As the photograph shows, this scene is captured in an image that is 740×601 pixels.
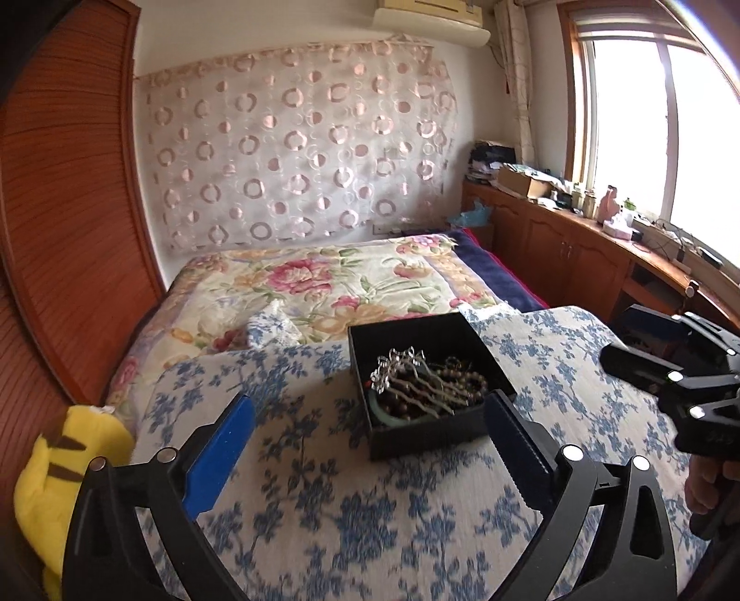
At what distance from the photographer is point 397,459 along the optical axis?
226 mm

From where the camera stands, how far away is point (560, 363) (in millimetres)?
310

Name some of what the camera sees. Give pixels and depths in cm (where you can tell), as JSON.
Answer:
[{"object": "black box", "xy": [430, 365]}, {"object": "blue-flowered cloth", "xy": [324, 509], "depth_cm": 18.8}, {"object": "green bangle", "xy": [389, 412]}]

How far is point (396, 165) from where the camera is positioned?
1885 mm

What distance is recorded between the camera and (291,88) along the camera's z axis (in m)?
1.413

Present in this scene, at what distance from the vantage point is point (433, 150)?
1851 mm

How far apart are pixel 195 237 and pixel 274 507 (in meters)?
2.164

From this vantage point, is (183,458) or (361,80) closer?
(183,458)

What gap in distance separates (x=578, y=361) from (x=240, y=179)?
2.078 m

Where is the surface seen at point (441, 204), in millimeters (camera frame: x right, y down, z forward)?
(577, -883, 2104)

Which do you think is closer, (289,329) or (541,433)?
(541,433)

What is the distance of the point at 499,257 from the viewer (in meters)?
1.825

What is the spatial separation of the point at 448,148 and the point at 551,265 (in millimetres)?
1199

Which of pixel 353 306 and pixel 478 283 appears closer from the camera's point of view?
pixel 353 306

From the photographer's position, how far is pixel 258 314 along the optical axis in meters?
0.856

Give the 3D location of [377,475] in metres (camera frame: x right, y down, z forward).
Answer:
(0.007, 0.137, 0.214)

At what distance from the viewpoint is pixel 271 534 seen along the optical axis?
0.165m

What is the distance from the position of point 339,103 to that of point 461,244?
1294 millimetres
